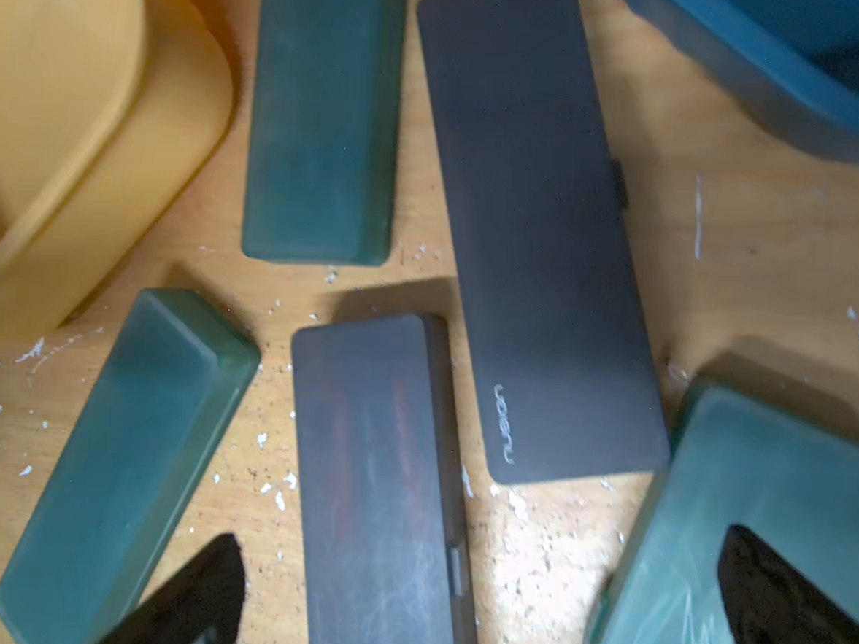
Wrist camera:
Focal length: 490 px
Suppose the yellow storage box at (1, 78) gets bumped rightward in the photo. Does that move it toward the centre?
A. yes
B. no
A. yes

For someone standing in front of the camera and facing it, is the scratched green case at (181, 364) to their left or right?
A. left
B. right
B. right

